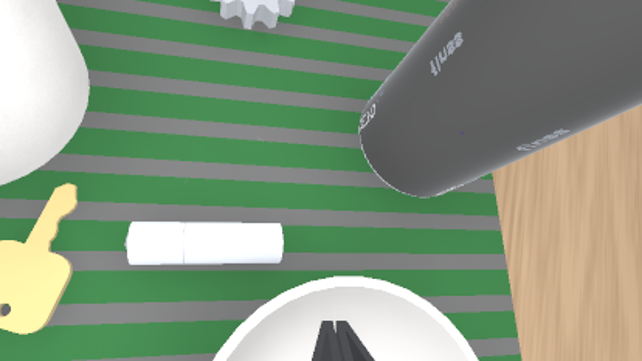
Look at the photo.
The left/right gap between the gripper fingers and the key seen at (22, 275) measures 10 centimeters left.
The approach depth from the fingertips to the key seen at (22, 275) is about 2 centimeters.
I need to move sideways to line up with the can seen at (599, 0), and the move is 4 centimeters right.
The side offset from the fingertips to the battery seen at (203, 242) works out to 4 centimeters left.
